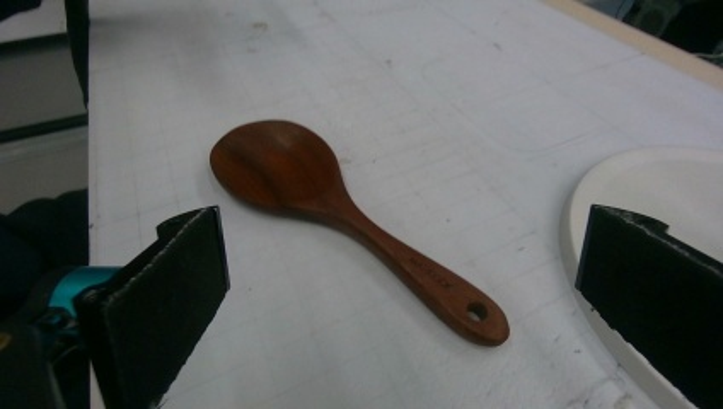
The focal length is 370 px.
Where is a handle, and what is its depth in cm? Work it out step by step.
Position in the image: (456, 300)
Edge pixels: (336, 205), (505, 340)
Apparent span = sqrt((505 - 336)**2 + (340 - 205)**2) = 216 px
Physical span ~ 11.2 cm
Distance from the camera = focal length * physical span / apparent span = 370 * 11.2 / 216 = 19.2 cm
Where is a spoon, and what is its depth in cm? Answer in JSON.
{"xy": [275, 164], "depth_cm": 23.9}
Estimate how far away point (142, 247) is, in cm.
21.1
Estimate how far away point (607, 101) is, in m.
0.31
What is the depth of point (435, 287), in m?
0.18
